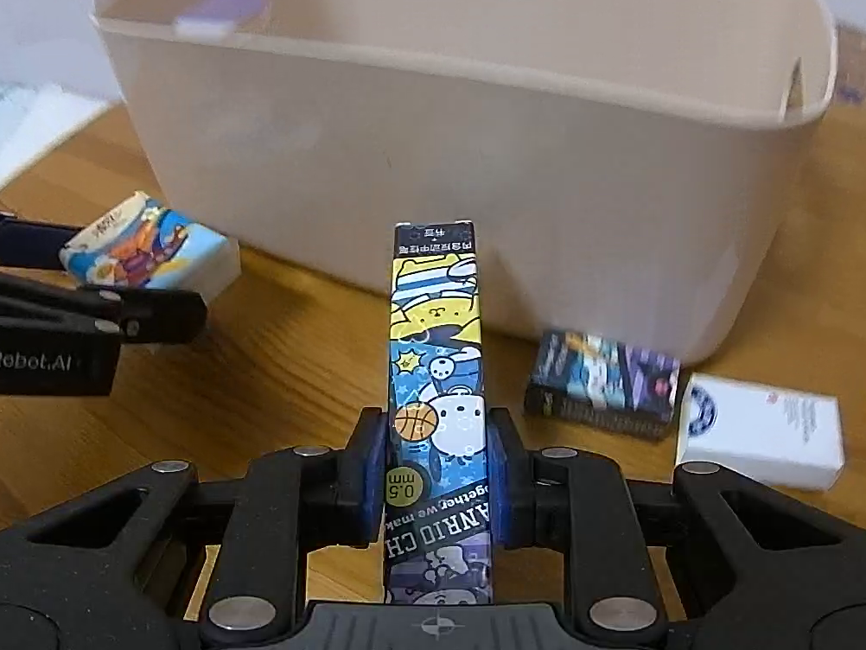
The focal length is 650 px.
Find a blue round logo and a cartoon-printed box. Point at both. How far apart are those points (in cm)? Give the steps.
Blue round logo: pixel (702, 420), depth ~ 20.1 cm
Cartoon-printed box: pixel (438, 553), depth ~ 11.5 cm
Gap in the image plane ~ 8.9 cm
Depth gap = 20.1 - 11.5 = 8.6 cm
Total distance = sqrt(gap in the image plane**2 + depth gap**2) = sqrt(8.9**2 + 8.6**2) = 12.4 cm
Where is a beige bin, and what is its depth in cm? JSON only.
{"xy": [611, 97], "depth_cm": 15.1}
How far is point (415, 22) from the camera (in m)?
0.380
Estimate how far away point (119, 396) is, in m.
0.239
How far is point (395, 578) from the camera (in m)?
0.112
